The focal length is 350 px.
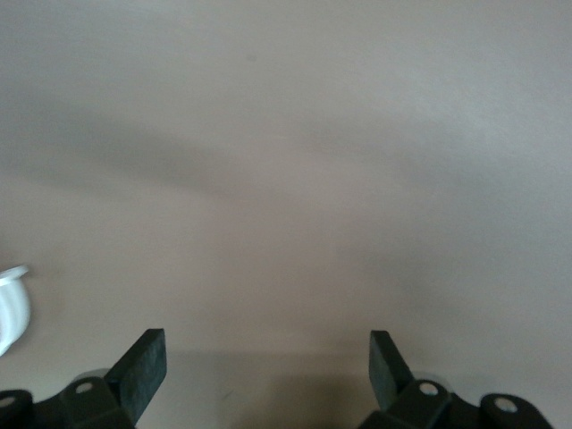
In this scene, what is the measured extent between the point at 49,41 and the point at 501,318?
0.517 m

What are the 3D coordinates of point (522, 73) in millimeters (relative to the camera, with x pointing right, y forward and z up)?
(198, 291, 123)

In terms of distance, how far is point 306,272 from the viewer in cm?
36.0

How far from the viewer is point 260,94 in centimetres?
29.1

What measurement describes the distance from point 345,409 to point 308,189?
303 mm

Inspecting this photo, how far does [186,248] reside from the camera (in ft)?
1.133

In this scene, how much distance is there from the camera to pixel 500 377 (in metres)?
0.430

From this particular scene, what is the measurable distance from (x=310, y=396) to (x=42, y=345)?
0.318 metres

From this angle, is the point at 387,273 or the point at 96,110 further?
the point at 387,273

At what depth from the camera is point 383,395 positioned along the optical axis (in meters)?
0.128

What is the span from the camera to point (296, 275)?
0.362 m

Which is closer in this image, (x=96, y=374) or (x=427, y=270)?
(x=427, y=270)

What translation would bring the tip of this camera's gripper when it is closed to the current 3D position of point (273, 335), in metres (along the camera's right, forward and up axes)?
(-0.006, 0.227, -0.070)

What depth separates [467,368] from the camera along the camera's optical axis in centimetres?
42.3

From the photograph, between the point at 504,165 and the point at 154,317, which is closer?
the point at 504,165

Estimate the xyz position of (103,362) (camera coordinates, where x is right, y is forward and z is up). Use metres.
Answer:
(-0.215, 0.398, -0.167)

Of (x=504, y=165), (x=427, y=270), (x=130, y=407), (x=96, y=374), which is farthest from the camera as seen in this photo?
(x=96, y=374)

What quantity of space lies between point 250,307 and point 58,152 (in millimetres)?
235

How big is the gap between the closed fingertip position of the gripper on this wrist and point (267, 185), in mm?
184

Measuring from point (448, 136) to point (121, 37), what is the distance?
28.6cm

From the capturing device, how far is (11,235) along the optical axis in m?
0.333

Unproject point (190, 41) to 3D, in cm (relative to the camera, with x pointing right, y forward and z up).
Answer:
(-7.8, 27.4, 14.1)

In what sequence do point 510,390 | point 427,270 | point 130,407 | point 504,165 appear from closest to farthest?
point 130,407
point 504,165
point 427,270
point 510,390

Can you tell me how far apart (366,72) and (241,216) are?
0.555 ft

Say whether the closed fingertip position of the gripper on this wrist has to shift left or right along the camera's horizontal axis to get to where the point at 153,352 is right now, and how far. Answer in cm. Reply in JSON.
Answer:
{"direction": "left", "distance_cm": 4.4}

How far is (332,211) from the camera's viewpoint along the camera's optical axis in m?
0.335

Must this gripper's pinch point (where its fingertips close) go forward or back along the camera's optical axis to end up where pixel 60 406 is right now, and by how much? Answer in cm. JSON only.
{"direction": "back", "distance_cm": 6.5}
